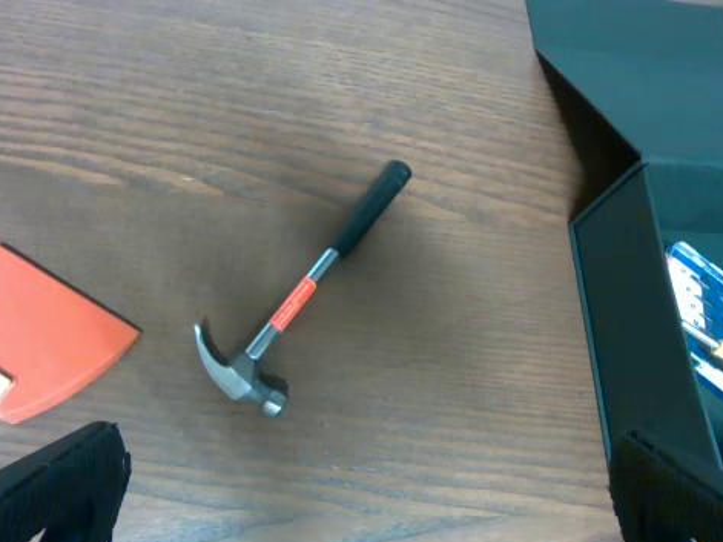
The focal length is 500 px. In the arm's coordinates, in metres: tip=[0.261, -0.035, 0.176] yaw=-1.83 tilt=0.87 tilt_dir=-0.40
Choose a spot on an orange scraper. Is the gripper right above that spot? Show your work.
Orange scraper: at (26, 340)
Going straight down, the gripper lands at: (310, 473)
Gap right in the picture ≈ -0.152 m
Gap up in the picture ≈ 0.061 m
Picture right, in the arm's axes = (cos(yaw), sin(yaw)) = (cos(-1.83), sin(-1.83)) = (-0.256, -0.967)
Picture up, in the arm's axes = (-sin(yaw), cos(yaw)) = (0.967, -0.256)
Move = gap right · picture right + gap up · picture up = -0.152 · (-0.256, -0.967) + 0.061 · (0.967, -0.256) = (0.098, 0.131) m
Goal = tip + move = (0.261, -0.035) + (0.098, 0.131) = (0.359, 0.096) m
Distance to move = √(0.098² + 0.131²) = 0.164 m
Lined up (within 0.02 m)? 0.164 ≥ 0.02, so no
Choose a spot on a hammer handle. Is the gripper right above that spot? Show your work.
Hammer handle: at (395, 175)
Going straight down, the gripper lands at: (310, 473)
Gap right in the picture ≈ 0.045 m
Gap up in the picture ≈ 0.186 m
Picture right, in the arm's axes = (cos(yaw), sin(yaw)) = (cos(-1.83), sin(-1.83)) = (-0.256, -0.967)
Picture up, in the arm's axes = (-sin(yaw), cos(yaw)) = (0.967, -0.256)
Move = gap right · picture right + gap up · picture up = 0.045 · (-0.256, -0.967) + 0.186 · (0.967, -0.256) = (0.168, -0.091) m
Goal = tip + move = (0.261, -0.035) + (0.168, -0.091) = (0.429, -0.126) m
Distance to move = √(0.168² + (-0.091)²) = 0.191 m
Lined up (within 0.02 m)? 0.191 ≥ 0.02, so no
